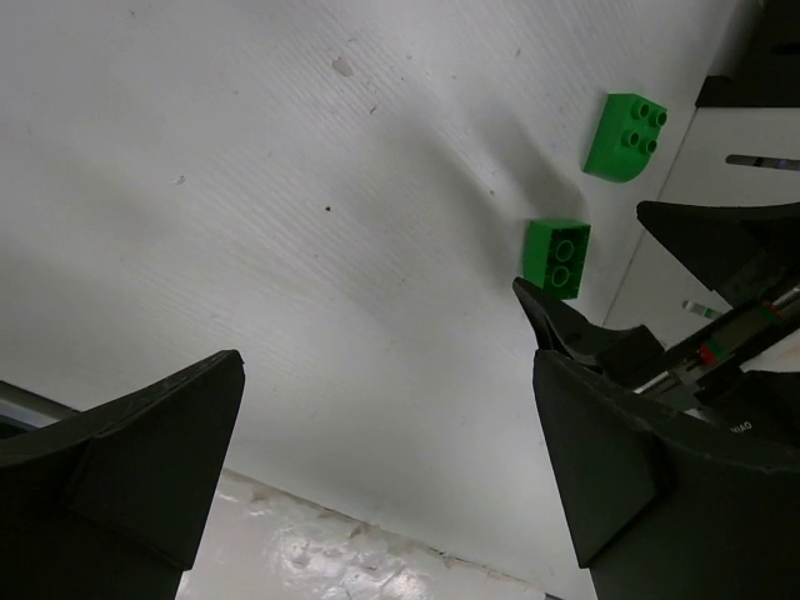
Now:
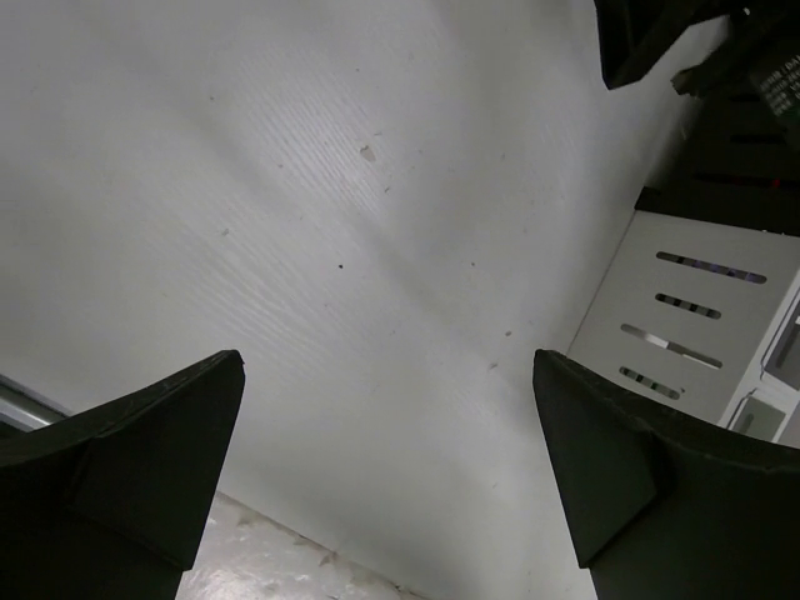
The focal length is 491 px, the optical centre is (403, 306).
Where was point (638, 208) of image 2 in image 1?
[700, 104]
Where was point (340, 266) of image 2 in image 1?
[327, 209]
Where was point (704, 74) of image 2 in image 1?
out of view
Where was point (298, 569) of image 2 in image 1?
[327, 541]
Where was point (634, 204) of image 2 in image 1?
[695, 100]
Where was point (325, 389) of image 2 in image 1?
[330, 351]
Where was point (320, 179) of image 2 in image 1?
[287, 104]
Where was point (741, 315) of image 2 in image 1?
out of view
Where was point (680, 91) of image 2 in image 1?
moved
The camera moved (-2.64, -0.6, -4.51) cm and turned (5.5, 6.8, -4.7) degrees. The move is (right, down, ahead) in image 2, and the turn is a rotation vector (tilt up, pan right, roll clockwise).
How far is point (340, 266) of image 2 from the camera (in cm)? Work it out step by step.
In image 1: (327, 209)
Lens distortion: small
Corrected for the turn = (327, 209) rotated by (-5.5, -6.8, 4.7) degrees = (274, 247)
Parallax in x = 274 - 340 = -66 px
Pixels from centre = 274 - 403 = -129 px
Depth = (focal length * move right - pixels from centre * move ahead) / parallax = (491 * (-2.64) - (-129) * (-4.51)) / (-66) = (-1296.24 - 581.79) / (-66) = -1878.03 / (-66) = 28.5 cm
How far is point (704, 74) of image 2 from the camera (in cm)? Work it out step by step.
In image 1: out of view, so can't triangulate
Estimated depth ~ 23.7 cm
